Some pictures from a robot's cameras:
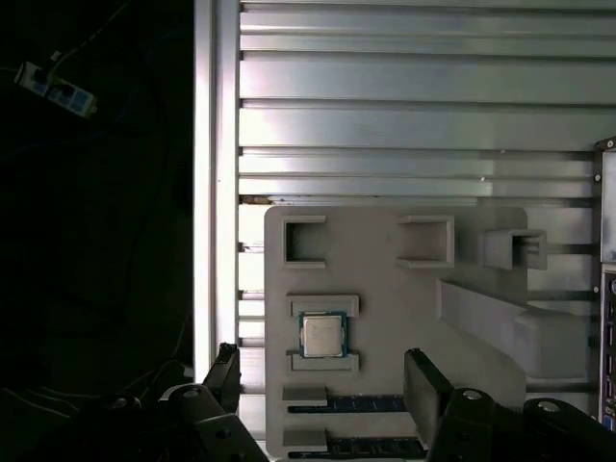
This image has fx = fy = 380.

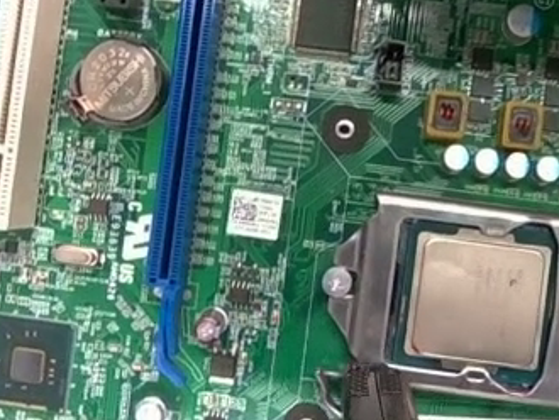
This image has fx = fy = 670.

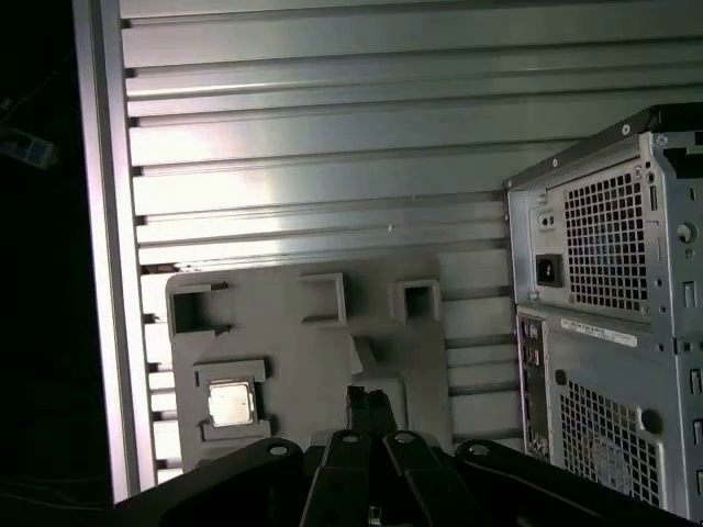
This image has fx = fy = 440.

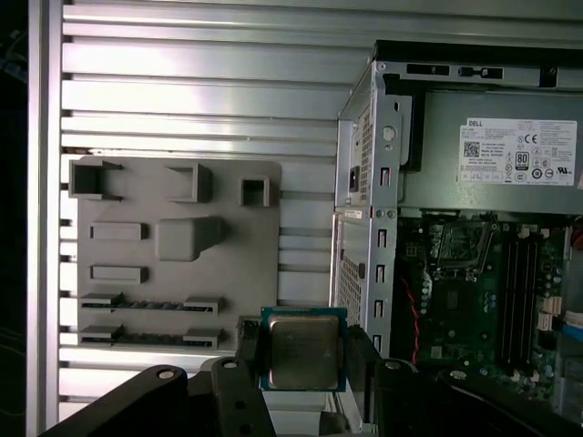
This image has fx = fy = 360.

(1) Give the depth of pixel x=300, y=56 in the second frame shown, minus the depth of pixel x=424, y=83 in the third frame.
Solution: -18.7 cm
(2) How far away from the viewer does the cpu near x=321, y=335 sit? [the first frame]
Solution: 30.1 cm
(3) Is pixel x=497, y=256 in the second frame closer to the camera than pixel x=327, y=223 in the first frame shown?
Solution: yes
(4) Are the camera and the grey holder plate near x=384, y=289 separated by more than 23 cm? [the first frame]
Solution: yes
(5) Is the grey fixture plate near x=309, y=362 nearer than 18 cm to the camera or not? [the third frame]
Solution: no
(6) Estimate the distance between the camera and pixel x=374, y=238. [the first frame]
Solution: 31.4 cm
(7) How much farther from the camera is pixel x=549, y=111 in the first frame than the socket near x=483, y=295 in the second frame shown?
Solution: 16.0 cm
